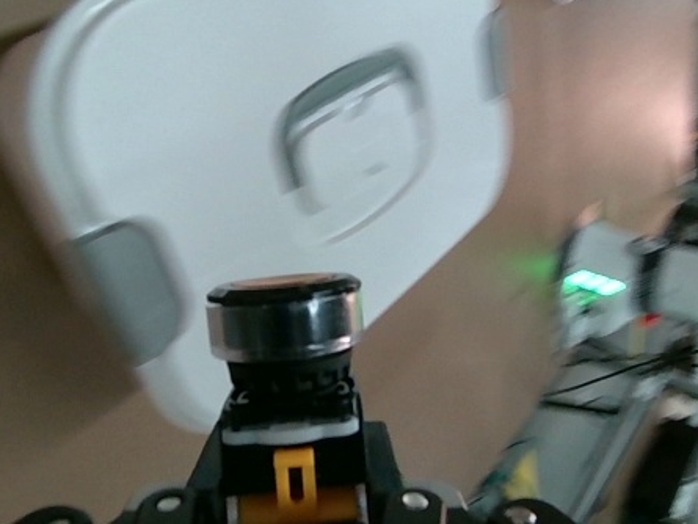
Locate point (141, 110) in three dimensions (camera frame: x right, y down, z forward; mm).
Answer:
(-87, -64, 250)

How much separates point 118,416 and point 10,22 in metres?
0.28

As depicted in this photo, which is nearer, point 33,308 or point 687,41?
point 33,308

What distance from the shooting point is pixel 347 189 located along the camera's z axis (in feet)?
1.16

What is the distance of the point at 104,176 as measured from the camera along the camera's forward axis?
0.25 metres

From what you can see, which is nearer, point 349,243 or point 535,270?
point 349,243

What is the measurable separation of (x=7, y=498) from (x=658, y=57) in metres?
1.26

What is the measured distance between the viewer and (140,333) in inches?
10.83

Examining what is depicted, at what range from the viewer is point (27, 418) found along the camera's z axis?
0.40 meters

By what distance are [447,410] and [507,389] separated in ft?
0.56

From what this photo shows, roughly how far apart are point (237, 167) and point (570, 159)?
0.78 meters

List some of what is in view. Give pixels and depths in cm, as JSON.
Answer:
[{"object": "switch", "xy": [287, 358], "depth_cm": 13.3}, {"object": "box", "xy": [228, 76], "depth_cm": 27.6}]

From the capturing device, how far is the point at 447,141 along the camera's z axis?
414 mm

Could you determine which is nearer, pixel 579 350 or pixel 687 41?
pixel 579 350

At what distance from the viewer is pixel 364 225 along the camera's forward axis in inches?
14.70

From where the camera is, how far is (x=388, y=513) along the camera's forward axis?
0.377ft

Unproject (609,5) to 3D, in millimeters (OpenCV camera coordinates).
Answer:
(413, -407, 938)

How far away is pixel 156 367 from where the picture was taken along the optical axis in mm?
289
